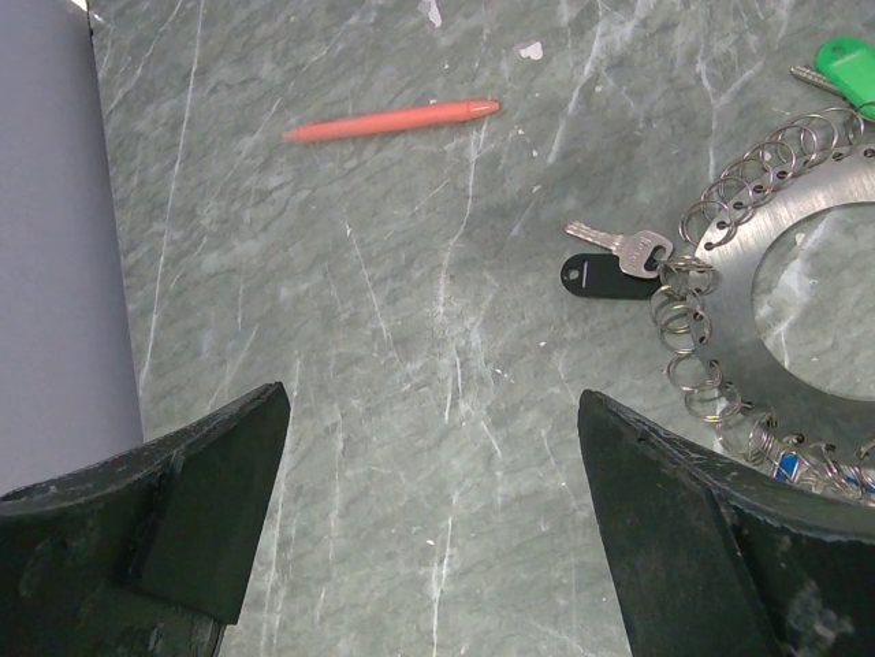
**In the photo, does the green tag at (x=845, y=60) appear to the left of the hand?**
no

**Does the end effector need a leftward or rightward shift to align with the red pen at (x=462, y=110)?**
From what I can see, right.

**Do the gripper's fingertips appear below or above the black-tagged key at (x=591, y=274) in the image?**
The gripper's fingertips appear below the black-tagged key at (x=591, y=274) in the image.

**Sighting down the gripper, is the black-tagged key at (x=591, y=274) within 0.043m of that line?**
no

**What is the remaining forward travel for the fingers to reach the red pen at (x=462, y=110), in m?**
About 0.210m.

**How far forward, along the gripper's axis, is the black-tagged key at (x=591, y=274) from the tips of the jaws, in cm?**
11.4cm forward.

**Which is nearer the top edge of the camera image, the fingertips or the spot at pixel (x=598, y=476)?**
The fingertips are nearer the top of the camera image than the spot at pixel (x=598, y=476).

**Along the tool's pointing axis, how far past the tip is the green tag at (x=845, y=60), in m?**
Around 0.170m forward.

